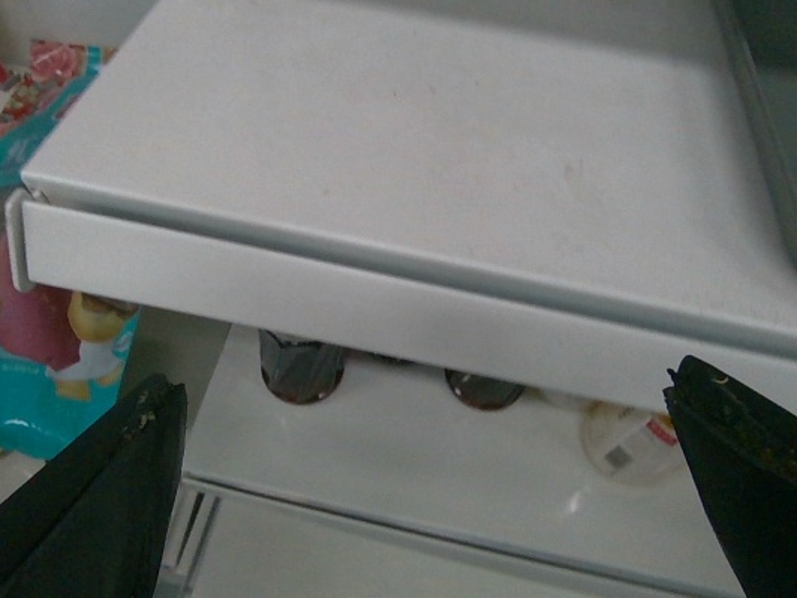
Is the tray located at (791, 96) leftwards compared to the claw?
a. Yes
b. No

b.

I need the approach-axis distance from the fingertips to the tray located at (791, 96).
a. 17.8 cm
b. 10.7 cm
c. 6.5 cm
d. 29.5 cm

a.

